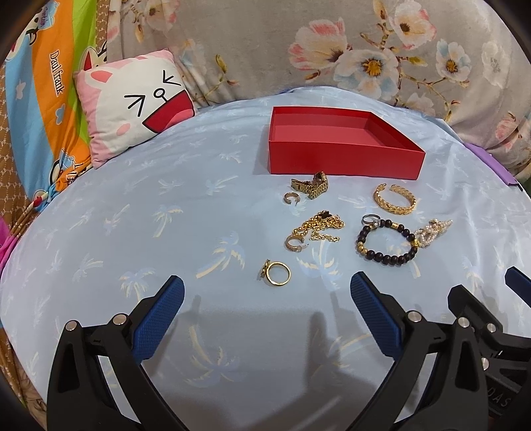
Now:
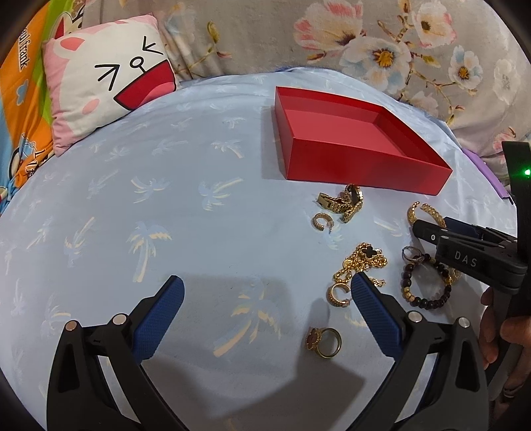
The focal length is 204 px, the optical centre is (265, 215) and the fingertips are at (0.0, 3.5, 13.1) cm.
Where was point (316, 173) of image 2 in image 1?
[294, 167]
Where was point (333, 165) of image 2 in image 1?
[309, 160]
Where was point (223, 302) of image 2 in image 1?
[207, 248]
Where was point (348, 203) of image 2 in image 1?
[314, 184]
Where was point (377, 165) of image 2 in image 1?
[349, 156]
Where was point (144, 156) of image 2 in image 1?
[168, 166]
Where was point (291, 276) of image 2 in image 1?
[259, 231]
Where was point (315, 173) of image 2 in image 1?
[293, 167]
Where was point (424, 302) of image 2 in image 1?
[379, 255]
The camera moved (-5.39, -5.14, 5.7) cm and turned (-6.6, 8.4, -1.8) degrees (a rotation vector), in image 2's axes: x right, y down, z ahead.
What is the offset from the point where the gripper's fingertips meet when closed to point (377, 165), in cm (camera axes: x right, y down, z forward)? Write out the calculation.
Same point in image 1: (349, 156)
Lens distortion: too large to triangulate
Depth ~ 19.7 cm
Right of the camera ~ 12.4 cm
Down from the camera ~ -5.5 cm
Offset = (right, down, depth) - fingertips = (12.4, -5.5, 19.7) - (0.0, 3.5, 13.1) = (12.4, -9.0, 6.6) cm
Is that point where the fingertips would close? no
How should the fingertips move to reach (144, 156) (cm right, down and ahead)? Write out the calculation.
Same point in image 1: (168, 166)
Lens distortion: significant, but it mostly cancels in the depth
Without the rotation = (168, 166) rotated by (6.6, -8.4, 1.8) degrees = (126, 131)
Disparity in y = 131 - 156 = -25 px
Pixels from centre = 131 - 215 = -84 px
Depth = (focal length * move down - pixels from centre * move ahead) / disparity = (204 * (-5.14) - (-84) * 5.7) / (-25) = (-1048.56 - (-478.8)) / (-25) = -569.76 / (-25) = 22.8 cm
Right of the camera ~ -16.0 cm
Down from the camera ~ -7.8 cm
Offset = (right, down, depth) - fingertips = (-16.0, -7.8, 22.8) - (0.0, 3.5, 13.1) = (-16.0, -11.3, 9.7) cm
Is that point where the fingertips would close? no
